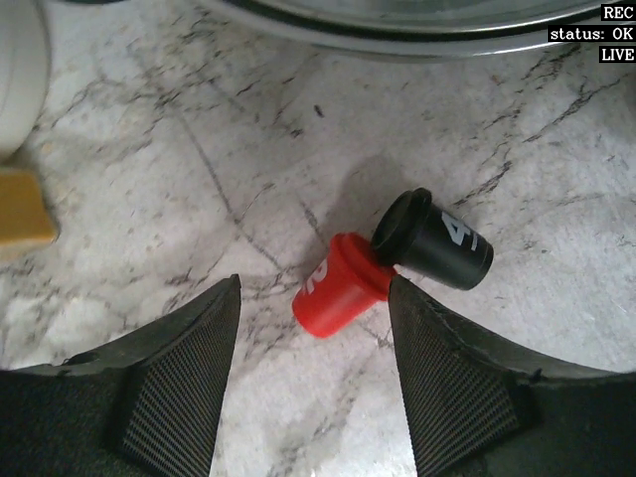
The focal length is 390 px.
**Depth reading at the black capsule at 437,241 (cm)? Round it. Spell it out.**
Fifteen centimetres.

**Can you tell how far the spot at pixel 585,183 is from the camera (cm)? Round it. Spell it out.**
Seventeen centimetres.

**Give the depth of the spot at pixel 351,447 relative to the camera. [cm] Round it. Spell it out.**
Twenty centimetres.

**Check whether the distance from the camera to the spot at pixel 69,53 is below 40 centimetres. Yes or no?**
Yes.

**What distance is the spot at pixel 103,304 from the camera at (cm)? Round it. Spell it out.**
Twenty-one centimetres.

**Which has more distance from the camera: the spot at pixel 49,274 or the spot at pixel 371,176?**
The spot at pixel 49,274.

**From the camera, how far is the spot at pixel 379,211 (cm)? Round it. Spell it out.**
Eighteen centimetres.

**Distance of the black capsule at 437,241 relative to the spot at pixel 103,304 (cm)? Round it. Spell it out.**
Eighteen centimetres.

